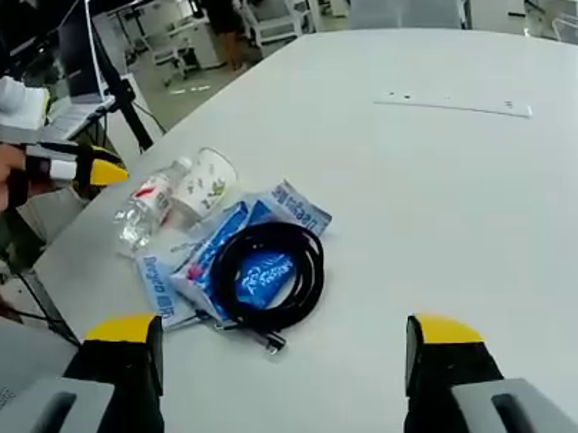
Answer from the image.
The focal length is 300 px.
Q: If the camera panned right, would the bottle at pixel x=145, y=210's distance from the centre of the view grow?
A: yes
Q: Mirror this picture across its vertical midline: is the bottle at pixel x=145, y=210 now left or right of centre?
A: right
